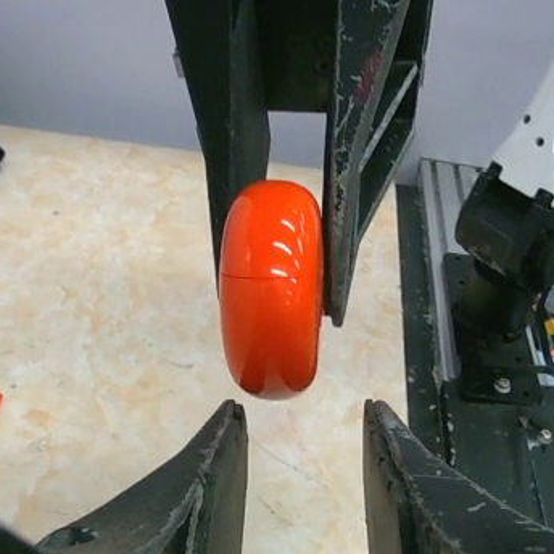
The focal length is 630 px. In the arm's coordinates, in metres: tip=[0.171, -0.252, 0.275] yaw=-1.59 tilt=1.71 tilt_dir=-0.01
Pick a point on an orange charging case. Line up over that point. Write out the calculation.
Orange charging case: at (271, 255)
Going straight down, the gripper lands at: (306, 417)
Error right in the image ≈ -0.009 m
Error up in the image ≈ 0.004 m
Image right, in the arm's axes = (cos(yaw), sin(yaw)) = (cos(-1.59), sin(-1.59)) = (-0.019, -1.000)
Image up, in the arm's axes = (-sin(yaw), cos(yaw)) = (1.000, -0.019)
Move = error right * image right + error up * image up = -0.009 * (-0.019, -1.000) + 0.004 * (1.000, -0.019) = (0.004, 0.009) m
New position = tip + move = (0.171, -0.252) + (0.004, 0.009) = (0.175, -0.243) m
Distance to move = sqrt(0.004^2 + 0.009^2) = 0.010 m
Lined up before the move (within 0.02 m)? 0.010 < 0.02, so yes
